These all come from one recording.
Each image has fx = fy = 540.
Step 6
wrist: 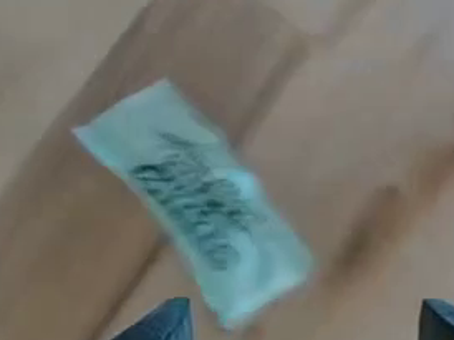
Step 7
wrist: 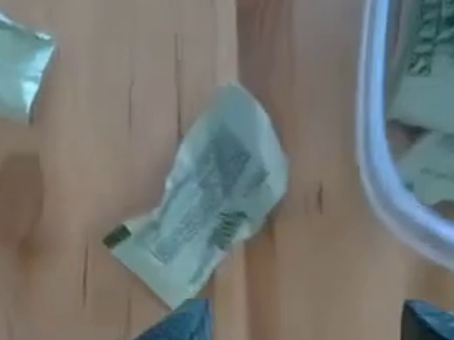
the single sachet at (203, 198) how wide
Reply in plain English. From the image, the width of the single sachet at (203, 198) is estimated at 2.9 centimeters.
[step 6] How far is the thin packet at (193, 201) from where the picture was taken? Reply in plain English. From where the picture was taken, the thin packet at (193, 201) is about 13.5 centimeters away.
